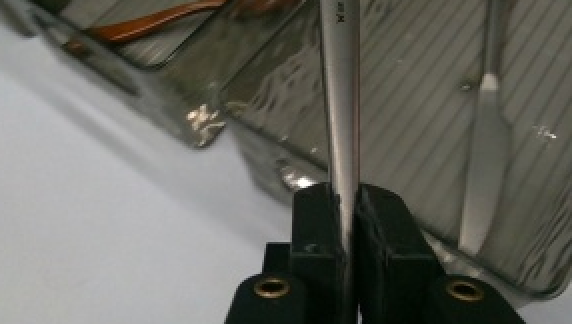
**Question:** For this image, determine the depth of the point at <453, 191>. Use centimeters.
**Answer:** The depth is 23.7 cm.

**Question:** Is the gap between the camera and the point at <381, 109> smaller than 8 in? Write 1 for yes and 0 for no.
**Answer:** 0

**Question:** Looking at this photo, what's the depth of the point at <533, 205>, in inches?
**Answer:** I'd say 9.0 in.

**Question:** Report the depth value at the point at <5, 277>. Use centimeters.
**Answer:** That's 24.8 cm.

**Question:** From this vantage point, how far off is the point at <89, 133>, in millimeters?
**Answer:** The depth is 288 mm.

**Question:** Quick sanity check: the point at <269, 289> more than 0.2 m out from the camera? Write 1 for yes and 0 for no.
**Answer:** 0

